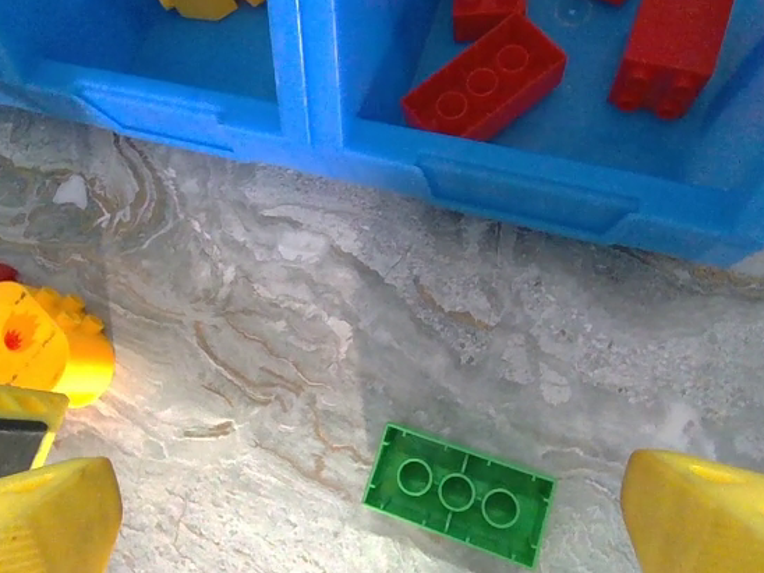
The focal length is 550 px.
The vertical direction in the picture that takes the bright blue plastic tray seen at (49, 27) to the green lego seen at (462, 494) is down.
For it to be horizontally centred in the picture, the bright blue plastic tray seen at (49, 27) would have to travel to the right.
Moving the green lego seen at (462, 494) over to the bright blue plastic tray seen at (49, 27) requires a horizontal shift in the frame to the left.
